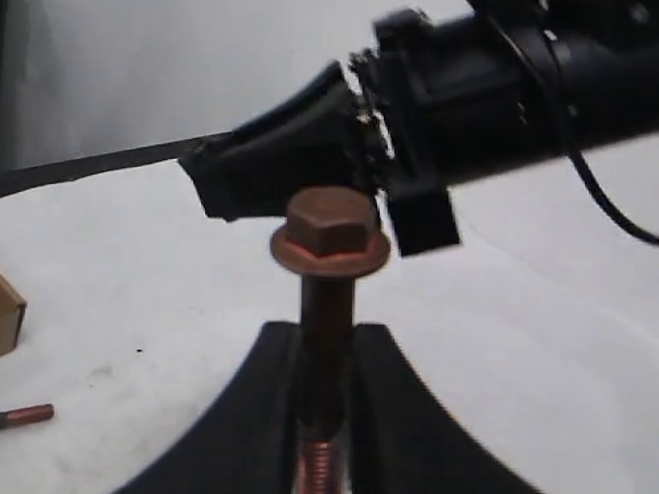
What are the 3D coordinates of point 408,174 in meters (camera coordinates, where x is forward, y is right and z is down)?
(0.229, 0.028, -0.026)

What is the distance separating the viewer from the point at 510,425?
21.79 inches

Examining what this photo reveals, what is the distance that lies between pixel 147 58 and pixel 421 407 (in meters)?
1.124

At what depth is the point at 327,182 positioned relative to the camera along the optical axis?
24.9 centimetres

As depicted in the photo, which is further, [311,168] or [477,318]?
[477,318]

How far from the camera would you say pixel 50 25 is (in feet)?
4.095

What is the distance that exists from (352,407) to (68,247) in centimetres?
51.6

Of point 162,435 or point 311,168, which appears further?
point 162,435

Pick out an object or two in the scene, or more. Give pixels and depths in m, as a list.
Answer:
- upright bolt [328, 239]: 0.106 m

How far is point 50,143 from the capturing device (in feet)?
4.513

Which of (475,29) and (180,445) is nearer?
(180,445)

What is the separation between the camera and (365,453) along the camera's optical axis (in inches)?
3.64

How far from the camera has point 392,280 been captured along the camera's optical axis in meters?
0.677

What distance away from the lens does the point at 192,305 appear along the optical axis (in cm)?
55.5

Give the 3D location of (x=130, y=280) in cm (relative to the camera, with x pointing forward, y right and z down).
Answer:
(55.8, -16.9, 2.8)

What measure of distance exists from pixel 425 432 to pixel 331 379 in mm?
39

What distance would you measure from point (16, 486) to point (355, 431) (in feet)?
1.156

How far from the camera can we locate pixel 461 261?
75.5 centimetres
